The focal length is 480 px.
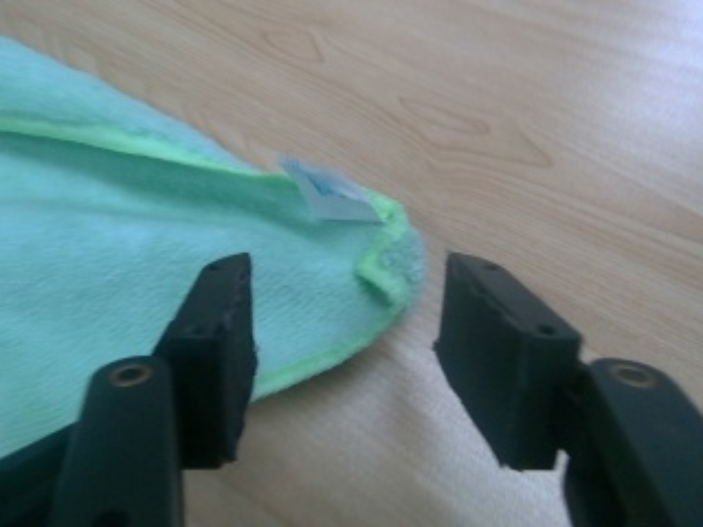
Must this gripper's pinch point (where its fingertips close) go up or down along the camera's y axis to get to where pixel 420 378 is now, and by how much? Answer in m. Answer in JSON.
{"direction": "down", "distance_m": 0.028}

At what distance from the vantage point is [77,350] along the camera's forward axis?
0.462 ft

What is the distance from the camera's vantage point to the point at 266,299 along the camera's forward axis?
0.148 m

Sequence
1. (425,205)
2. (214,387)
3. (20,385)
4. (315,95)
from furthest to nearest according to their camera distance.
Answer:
(315,95) → (425,205) → (20,385) → (214,387)

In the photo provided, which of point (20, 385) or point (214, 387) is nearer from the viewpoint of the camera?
point (214, 387)

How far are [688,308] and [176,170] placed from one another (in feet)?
0.573

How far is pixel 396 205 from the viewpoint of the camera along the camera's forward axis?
169 millimetres

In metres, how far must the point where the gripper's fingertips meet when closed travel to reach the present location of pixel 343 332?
0.034

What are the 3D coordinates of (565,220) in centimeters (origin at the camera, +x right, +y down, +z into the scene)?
(7.2, -1.5, 16.9)

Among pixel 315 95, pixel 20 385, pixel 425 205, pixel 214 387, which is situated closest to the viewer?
pixel 214 387

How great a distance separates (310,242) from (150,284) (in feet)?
0.179

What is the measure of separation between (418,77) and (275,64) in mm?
60

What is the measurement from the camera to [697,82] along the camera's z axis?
0.196 meters

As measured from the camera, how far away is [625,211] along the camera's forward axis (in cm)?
17.1

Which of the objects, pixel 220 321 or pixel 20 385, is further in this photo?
pixel 20 385

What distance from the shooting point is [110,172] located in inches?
6.74

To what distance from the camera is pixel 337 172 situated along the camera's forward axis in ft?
0.578

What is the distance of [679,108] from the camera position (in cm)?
19.1

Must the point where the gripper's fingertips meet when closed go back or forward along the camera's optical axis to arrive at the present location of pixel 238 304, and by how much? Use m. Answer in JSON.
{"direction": "back", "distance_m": 0.029}

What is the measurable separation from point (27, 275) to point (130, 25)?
0.128 meters

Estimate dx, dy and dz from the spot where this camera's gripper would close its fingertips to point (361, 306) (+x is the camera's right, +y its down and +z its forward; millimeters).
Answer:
(5, 7, 36)

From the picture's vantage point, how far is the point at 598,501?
66 millimetres

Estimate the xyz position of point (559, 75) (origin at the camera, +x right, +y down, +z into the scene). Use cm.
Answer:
(8.2, -7.5, 19.7)

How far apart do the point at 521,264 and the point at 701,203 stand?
0.068 metres

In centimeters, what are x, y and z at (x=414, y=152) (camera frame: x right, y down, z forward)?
(2.3, -4.1, 18.1)
